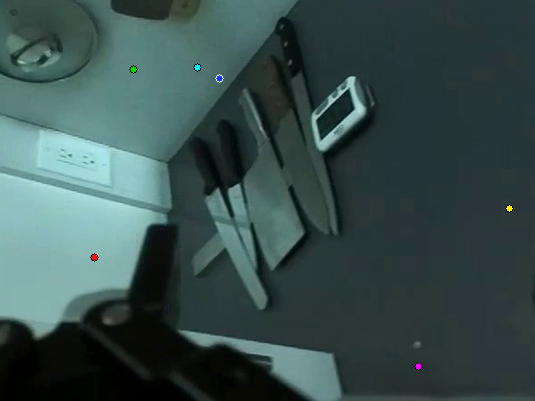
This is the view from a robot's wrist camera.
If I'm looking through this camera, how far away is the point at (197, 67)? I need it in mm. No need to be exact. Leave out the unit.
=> 1013
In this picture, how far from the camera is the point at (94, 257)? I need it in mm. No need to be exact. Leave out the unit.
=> 1002
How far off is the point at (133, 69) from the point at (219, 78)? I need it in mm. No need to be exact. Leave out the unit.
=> 136
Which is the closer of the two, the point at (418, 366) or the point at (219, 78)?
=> point at (418, 366)
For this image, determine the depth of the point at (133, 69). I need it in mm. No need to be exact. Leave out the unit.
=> 992
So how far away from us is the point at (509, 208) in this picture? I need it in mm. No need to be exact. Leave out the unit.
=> 588
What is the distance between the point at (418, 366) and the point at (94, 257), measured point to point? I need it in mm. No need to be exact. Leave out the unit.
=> 553
